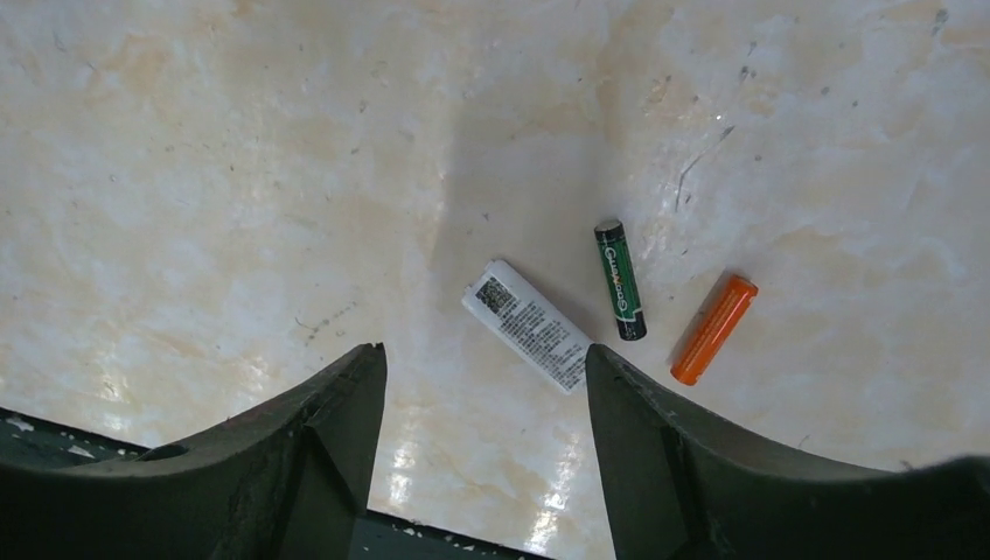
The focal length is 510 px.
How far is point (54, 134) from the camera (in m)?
0.186
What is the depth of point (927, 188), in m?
0.159
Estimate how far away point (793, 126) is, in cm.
15.6
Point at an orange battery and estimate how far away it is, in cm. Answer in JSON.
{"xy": [713, 330], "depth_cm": 17.7}
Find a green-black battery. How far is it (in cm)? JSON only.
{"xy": [619, 280], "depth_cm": 17.3}
